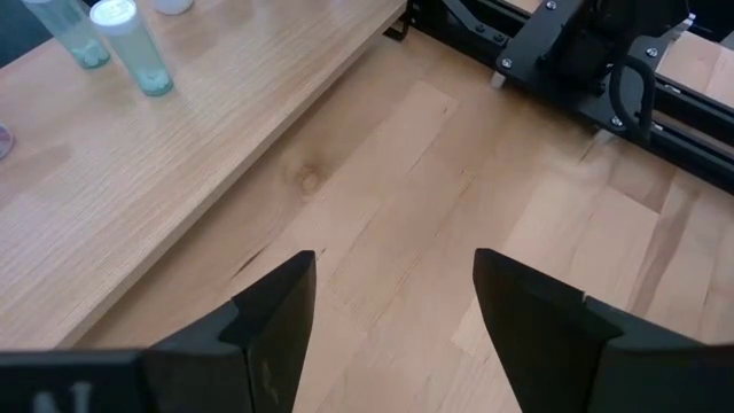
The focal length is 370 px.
gripper-frame vertical shift to the white cap near 118,18 (inches; count up as positive): +3.3
approach-axis distance from fingertips to the white cap near 118,18 (inches): 5.7
lateral correction for the white cap near 118,18 (inches; count left as positive): +6.3
